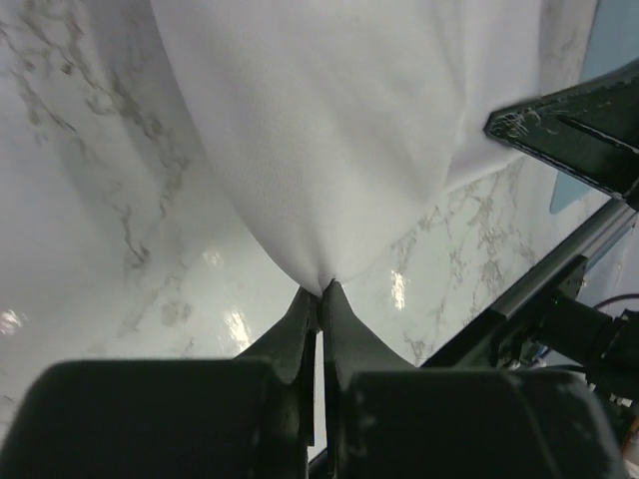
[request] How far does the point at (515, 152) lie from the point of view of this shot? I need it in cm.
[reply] It's about 25 cm away.
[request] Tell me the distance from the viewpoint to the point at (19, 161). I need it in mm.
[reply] I'd say 114 mm.
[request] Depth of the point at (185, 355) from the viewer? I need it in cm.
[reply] The point at (185, 355) sits about 18 cm away.
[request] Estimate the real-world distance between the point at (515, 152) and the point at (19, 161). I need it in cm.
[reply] Roughly 26 cm.
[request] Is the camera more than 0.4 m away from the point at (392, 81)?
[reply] No
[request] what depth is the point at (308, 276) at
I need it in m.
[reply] Close to 0.14 m.
